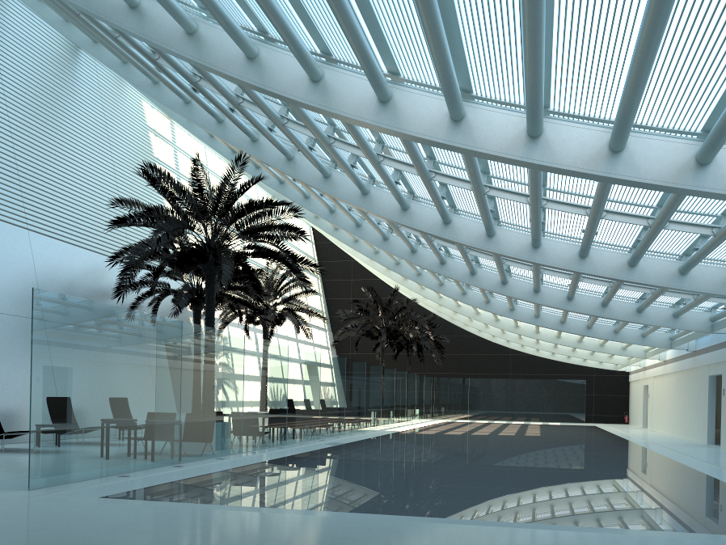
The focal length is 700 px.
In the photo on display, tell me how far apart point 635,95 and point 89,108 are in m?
21.8

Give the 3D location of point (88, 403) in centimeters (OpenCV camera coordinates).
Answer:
(-403, 192, 1026)

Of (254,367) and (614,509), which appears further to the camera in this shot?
(254,367)

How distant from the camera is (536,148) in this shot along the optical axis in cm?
870

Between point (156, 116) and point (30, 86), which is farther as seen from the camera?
point (156, 116)

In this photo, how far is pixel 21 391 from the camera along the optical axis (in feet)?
57.9

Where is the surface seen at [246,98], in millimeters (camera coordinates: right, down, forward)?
(-2060, -3035, 13358)

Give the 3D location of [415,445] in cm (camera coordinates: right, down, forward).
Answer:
(153, 495, 1985)

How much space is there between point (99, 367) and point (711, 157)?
8.62 m

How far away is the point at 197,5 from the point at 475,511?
7557 mm

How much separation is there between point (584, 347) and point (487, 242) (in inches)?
728

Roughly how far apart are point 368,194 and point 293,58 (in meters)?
6.17

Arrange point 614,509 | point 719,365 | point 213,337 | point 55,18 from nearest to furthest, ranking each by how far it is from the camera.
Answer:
1. point 614,509
2. point 213,337
3. point 55,18
4. point 719,365

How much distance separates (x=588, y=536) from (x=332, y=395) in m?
16.2

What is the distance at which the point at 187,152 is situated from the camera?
3208 centimetres

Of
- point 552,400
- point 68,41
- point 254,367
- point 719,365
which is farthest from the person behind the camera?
point 552,400

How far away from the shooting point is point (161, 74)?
15.9m

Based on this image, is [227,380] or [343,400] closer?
[227,380]

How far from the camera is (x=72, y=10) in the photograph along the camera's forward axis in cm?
1447

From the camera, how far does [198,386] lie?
1358 cm

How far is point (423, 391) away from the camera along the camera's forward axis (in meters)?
39.7

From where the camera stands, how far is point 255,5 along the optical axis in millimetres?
9067

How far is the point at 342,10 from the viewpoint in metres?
7.27
